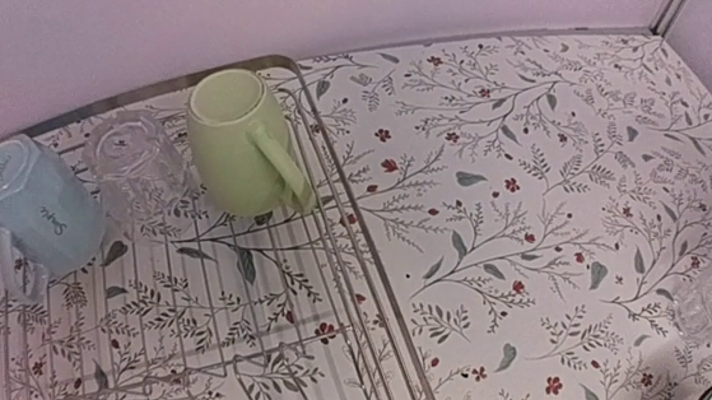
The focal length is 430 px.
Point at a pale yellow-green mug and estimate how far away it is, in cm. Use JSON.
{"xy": [243, 138], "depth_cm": 28.4}
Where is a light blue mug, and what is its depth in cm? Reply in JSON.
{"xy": [33, 214], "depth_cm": 25.6}
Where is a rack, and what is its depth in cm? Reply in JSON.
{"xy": [364, 336], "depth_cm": 33.8}
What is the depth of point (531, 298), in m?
0.36
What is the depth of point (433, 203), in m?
0.40
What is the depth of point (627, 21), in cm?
62.0
